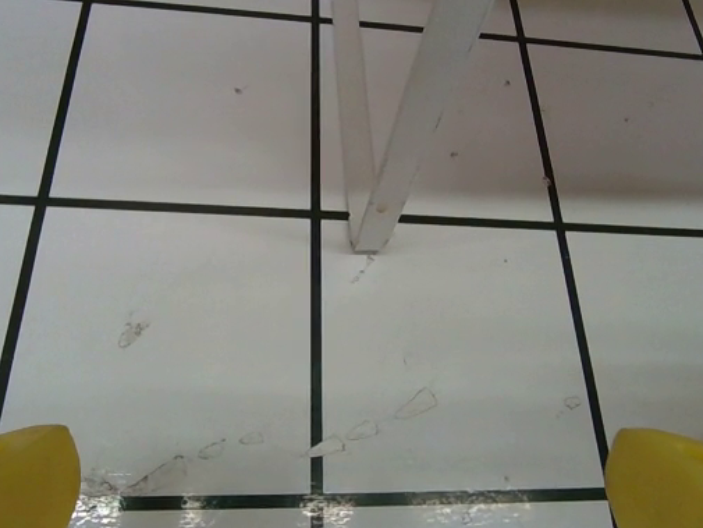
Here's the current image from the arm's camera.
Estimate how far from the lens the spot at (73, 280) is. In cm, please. Around 19 cm.
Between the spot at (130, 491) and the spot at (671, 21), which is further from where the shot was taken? The spot at (671, 21).
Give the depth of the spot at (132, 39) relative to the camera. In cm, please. Around 23 cm.
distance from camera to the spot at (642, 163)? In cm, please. Around 25 cm.
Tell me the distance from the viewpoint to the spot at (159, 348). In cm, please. Around 18 cm.
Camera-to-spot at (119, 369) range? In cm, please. Around 18 cm.
